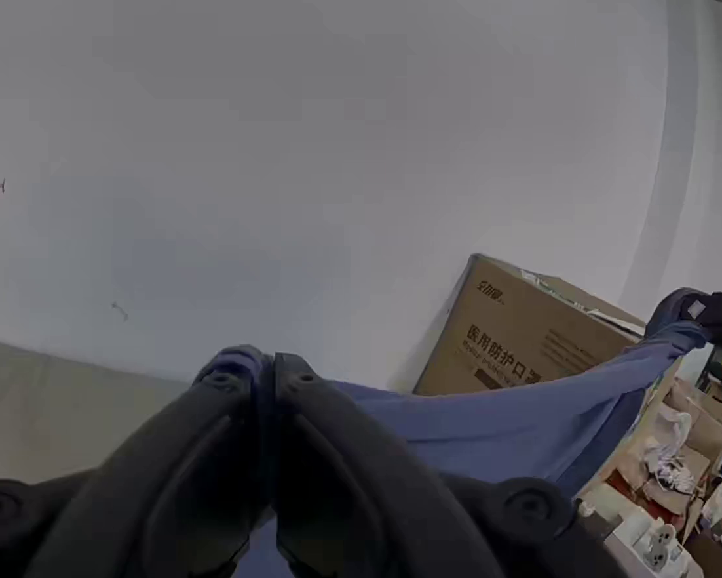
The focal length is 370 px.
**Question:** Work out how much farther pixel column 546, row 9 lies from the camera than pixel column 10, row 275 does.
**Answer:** 32.7 cm.

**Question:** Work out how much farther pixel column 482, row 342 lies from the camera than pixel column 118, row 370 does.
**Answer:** 28.4 cm.

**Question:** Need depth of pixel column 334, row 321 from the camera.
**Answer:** 99.3 cm.

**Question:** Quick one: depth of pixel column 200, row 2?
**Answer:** 53.4 cm.

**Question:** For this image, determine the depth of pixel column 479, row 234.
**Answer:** 110.1 cm.

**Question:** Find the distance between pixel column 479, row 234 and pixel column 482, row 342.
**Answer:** 31.3 cm.

